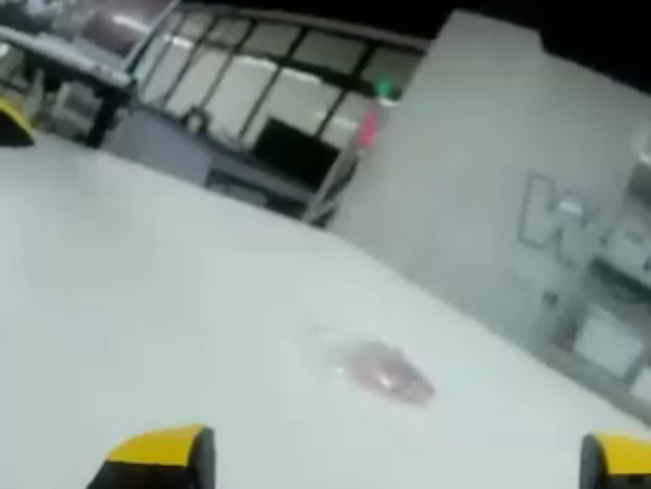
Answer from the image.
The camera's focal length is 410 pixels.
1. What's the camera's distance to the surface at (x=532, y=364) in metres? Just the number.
0.84
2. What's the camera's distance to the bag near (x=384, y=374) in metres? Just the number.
0.35
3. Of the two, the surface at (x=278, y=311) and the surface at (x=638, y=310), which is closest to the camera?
surface at (x=278, y=311)
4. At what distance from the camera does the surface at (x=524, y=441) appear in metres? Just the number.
0.38
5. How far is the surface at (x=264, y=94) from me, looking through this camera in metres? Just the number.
4.30
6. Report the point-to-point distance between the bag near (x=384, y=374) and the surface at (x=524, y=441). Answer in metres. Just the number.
0.19
